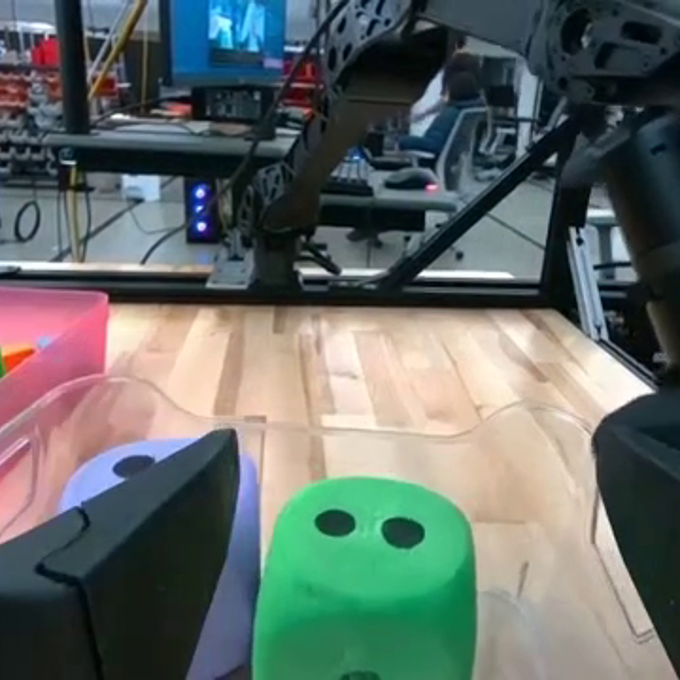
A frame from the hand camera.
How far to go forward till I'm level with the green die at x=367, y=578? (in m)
approximately 0.076 m
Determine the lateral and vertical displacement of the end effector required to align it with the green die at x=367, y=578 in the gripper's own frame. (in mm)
left 11 mm, down 93 mm
